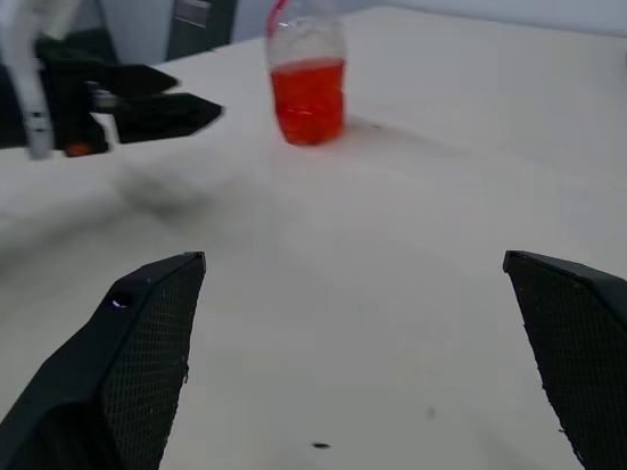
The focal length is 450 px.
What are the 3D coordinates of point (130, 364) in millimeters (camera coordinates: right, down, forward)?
(-27, 19, 66)

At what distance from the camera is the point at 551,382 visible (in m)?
0.086

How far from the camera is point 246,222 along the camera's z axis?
0.324 meters

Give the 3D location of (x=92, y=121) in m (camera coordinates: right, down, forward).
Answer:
(-0.141, -0.073, 0.283)

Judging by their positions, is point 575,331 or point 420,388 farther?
point 420,388

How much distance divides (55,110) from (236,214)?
0.439ft

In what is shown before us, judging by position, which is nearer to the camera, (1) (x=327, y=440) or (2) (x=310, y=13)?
(1) (x=327, y=440)

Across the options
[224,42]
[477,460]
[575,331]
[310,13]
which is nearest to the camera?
[575,331]

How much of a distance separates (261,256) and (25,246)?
17.6cm

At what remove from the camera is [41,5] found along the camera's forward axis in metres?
0.242

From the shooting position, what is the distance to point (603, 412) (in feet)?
0.234

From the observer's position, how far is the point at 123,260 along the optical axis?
30.0 centimetres

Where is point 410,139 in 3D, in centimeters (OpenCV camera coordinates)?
(9.0, -8.9, 41.3)

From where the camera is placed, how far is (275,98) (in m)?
0.393

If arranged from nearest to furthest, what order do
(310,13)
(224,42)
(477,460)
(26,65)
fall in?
(477,460), (26,65), (310,13), (224,42)

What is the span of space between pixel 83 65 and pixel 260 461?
24.4 cm

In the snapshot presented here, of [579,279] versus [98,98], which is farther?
[98,98]

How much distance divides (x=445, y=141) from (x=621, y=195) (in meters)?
0.144

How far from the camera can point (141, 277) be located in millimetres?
81

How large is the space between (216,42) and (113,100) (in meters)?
0.685

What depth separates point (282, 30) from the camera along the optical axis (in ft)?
1.159

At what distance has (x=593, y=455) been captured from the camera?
2.90 inches

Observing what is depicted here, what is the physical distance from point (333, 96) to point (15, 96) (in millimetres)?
239
